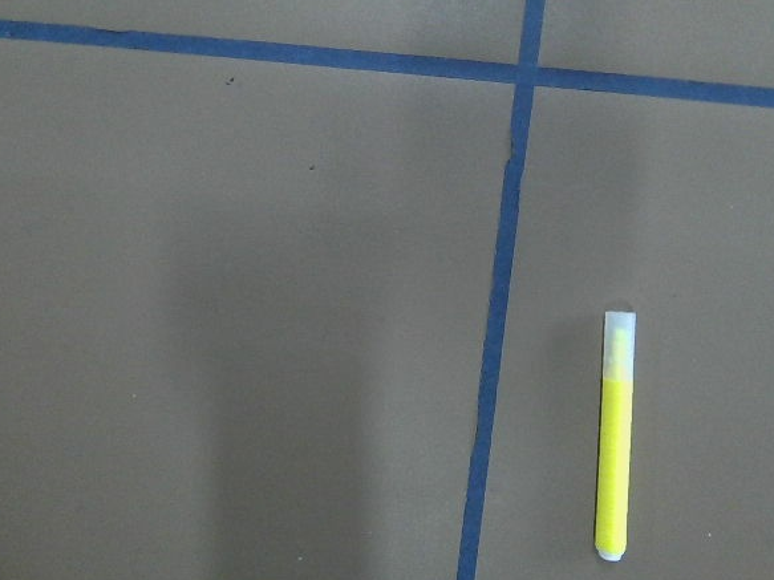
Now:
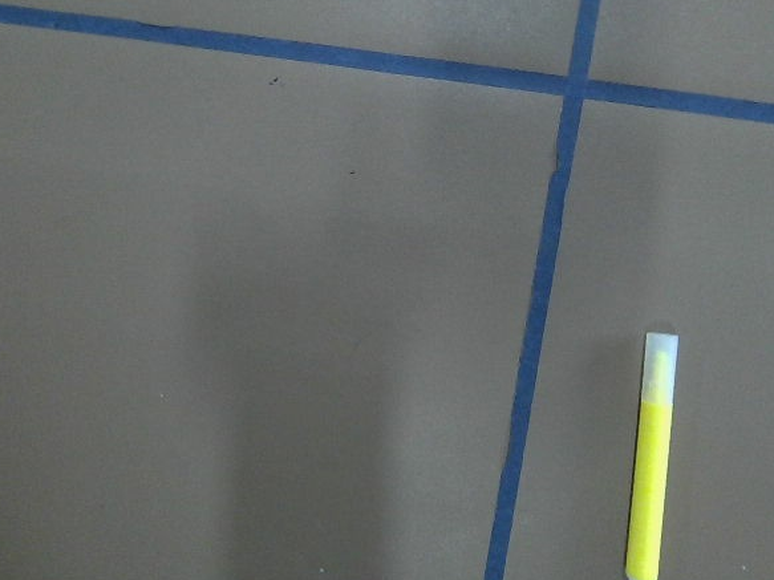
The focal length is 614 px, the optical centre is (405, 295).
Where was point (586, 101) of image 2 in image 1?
[537, 88]
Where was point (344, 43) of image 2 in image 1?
[298, 40]
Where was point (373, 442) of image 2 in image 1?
[345, 431]
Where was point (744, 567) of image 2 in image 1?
[709, 534]
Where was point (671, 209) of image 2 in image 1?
[623, 190]
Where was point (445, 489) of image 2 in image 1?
[417, 473]
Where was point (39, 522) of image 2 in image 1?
[21, 525]
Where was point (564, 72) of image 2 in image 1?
[515, 60]
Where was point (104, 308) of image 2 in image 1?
[74, 312]
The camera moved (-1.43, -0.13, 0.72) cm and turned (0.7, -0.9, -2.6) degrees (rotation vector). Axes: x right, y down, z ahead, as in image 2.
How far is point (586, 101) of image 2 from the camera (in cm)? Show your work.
In image 1: (537, 88)
Lens distortion: small
Without the rotation = (537, 88) rotated by (-0.7, 0.9, 2.6) degrees = (556, 102)
Disparity in x = 556 − 586 = -30 px
Pixels from centre = 556 − 405 = 151 px
Depth = (focal length × move right − pixels from centre × move ahead) / disparity = (614 × (-1.43) − 151 × 0.72) / (-30) = (-878.02 − 108.72) / (-30) = -986.74 / (-30) = 32.9 cm
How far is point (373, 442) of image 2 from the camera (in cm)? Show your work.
In image 1: (345, 431)
Lens distortion: small
Without the rotation = (345, 431) rotated by (-0.7, 0.9, 2.6) degrees = (348, 436)
Disparity in x = 348 − 373 = -25 px
Pixels from centre = 348 − 405 = -57 px
Depth = (focal length × move right − pixels from centre × move ahead) / disparity = (614 × (-1.43) − (-57) × 0.72) / (-25) = (-878.02 − (-41.04)) / (-25) = -836.98 / (-25) = 33.5 cm
